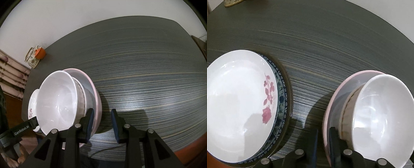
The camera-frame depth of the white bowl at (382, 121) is 5 inches.
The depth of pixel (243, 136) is 5 inches.
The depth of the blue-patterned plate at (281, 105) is 6 inches.
